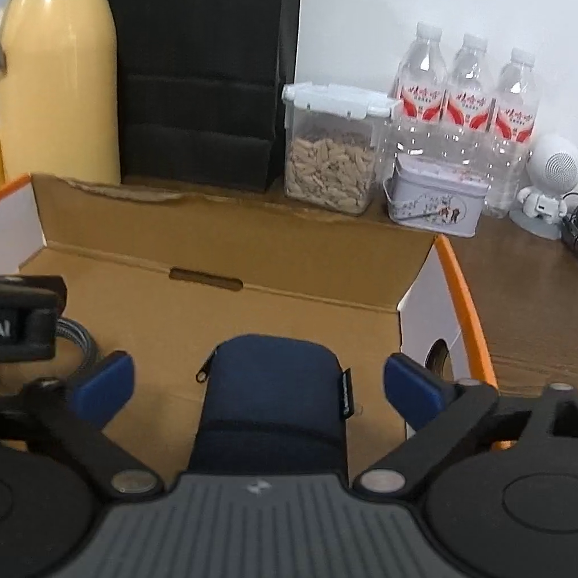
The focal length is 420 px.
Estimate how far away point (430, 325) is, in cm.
23.2
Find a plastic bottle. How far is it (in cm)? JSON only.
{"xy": [516, 91], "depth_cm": 42.4}
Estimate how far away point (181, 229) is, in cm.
30.5
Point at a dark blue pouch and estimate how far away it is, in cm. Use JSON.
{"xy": [276, 407], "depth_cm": 18.2}
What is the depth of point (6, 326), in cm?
10.5
